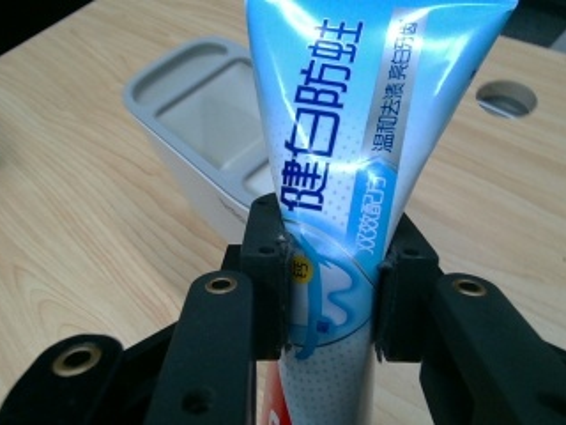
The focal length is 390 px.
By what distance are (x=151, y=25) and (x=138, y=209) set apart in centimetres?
29.3

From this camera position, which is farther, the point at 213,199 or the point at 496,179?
the point at 496,179

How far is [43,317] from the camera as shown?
279 millimetres

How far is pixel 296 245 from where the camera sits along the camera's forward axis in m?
0.09

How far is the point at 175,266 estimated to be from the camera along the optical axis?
287mm

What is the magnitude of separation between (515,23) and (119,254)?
1.64 m

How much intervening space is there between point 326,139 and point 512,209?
24.7cm

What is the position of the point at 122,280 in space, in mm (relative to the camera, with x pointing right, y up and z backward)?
(-119, -51, -287)

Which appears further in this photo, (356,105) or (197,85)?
(197,85)

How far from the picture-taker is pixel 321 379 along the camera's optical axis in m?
0.09

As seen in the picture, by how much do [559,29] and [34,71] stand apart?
1628 millimetres

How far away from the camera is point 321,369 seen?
8.9 centimetres

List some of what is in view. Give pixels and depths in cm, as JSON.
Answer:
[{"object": "tube", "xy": [333, 149], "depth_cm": 8.2}, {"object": "holder", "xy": [202, 115], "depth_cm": 22.0}]

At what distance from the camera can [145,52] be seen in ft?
1.50

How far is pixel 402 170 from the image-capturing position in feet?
0.27

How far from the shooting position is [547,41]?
4.313ft

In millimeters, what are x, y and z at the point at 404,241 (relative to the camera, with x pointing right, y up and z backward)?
(27, -7, -85)
